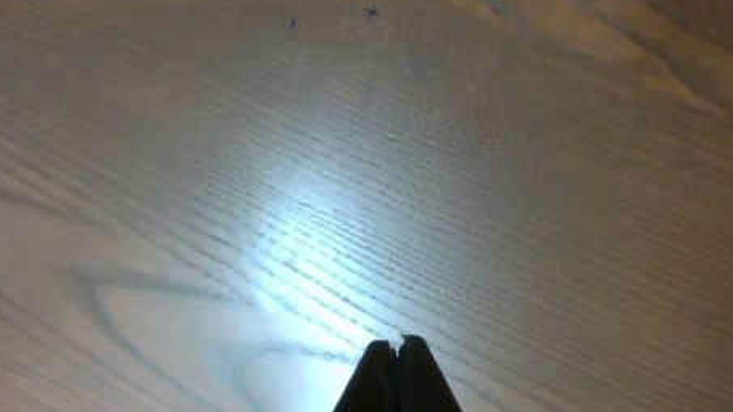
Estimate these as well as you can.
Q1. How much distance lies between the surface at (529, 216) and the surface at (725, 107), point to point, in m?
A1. 0.095 metres

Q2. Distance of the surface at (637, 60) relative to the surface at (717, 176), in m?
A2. 0.063 metres

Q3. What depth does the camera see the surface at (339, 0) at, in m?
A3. 0.238 metres

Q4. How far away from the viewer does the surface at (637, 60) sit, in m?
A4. 0.216 metres

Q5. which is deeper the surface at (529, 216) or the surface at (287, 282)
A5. the surface at (287, 282)

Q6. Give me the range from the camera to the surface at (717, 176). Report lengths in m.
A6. 0.220 metres

